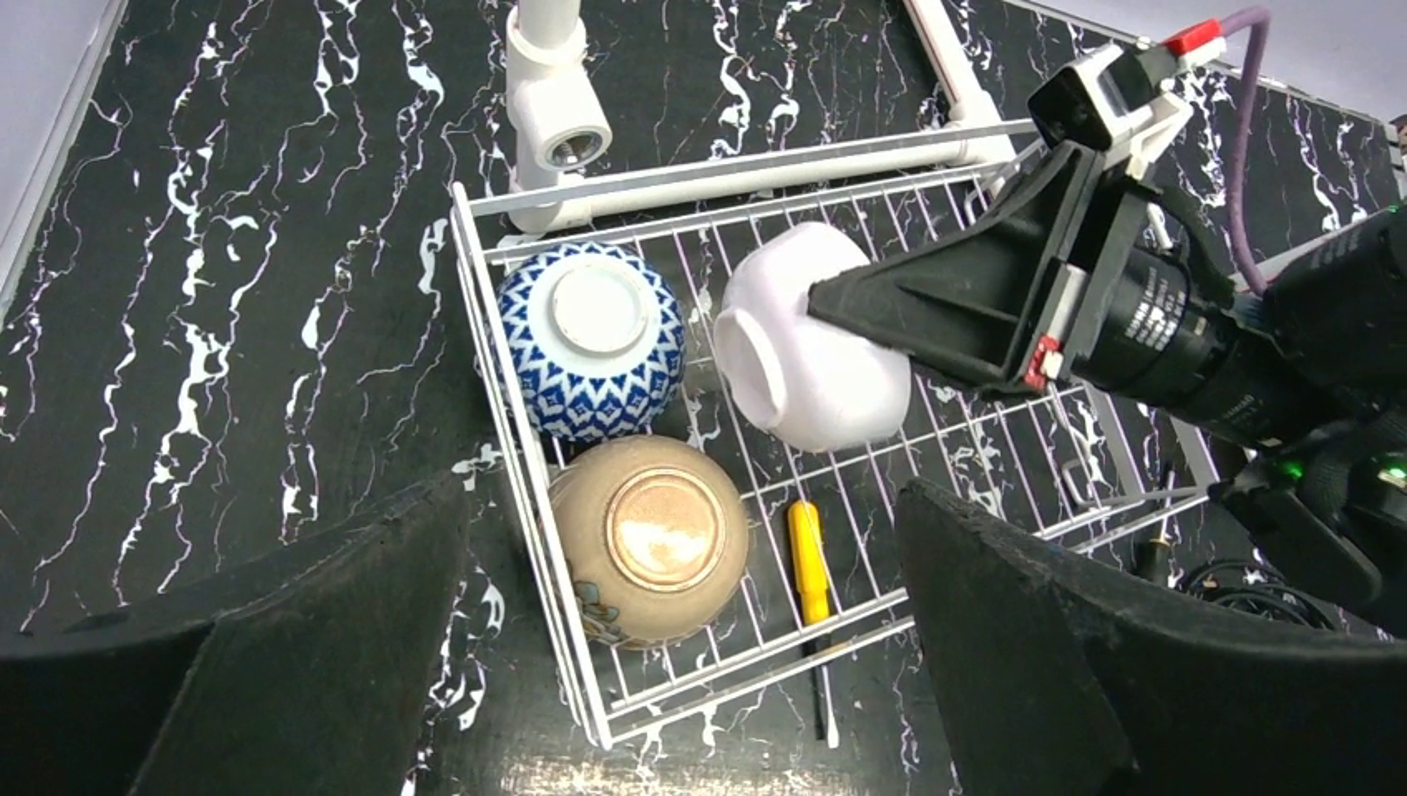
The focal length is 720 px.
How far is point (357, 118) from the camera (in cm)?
45.7
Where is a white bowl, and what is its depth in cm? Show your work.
Pixel: (818, 382)
Opposite edges: (766, 244), (845, 446)
Size in pixels = √((845 − 766)² + (446 − 244)²) = 217 px
Real size ≈ 9.5 cm
Depth = focal length × real size / size in pixels = 720 × 9.5 / 217 = 31.5 cm
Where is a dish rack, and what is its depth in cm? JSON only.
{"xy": [1072, 493], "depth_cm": 53.1}
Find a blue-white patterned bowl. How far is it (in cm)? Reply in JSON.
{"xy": [588, 307], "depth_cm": 35.8}
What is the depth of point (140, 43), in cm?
43.3
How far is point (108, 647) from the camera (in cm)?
6.1
